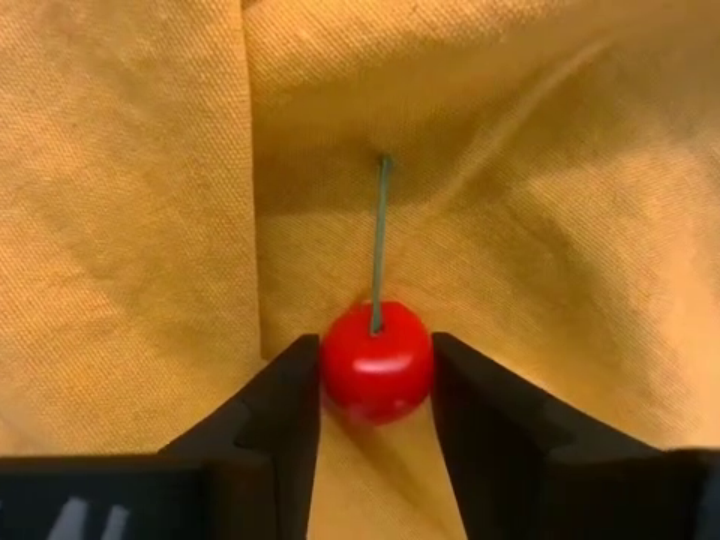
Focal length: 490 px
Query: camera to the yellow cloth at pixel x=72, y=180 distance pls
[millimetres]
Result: 75 millimetres.
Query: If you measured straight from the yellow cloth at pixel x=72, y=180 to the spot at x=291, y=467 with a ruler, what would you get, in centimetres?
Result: 5.6 centimetres.
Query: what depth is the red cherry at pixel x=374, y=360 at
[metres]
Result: 0.094 metres.
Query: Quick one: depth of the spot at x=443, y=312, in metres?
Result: 0.109 metres.
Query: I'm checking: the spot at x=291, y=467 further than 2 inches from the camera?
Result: Yes.
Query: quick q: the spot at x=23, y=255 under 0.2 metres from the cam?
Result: Yes.
